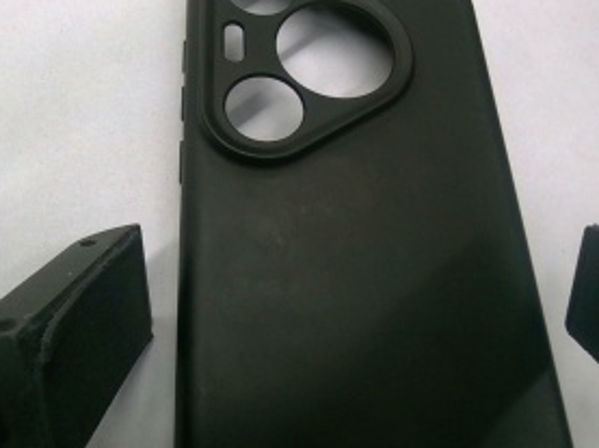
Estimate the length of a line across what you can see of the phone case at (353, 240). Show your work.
Real size ≈ 7.5 cm
Edges: (182, 240), (524, 240)
Apparent size = 524 − 182 = 342 px
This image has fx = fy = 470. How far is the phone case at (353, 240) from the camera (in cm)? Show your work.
Distance from the camera = focal length × real size / apparent size = 470 × 7.5 / 342 = 10.3 cm
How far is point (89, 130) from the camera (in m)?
0.11
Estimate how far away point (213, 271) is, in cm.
9.6
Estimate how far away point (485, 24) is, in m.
0.14
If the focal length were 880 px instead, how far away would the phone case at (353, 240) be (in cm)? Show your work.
Distance from the camera = focal length × real size / apparent size = 880 × 7.5 / 342 = 19.3 cm
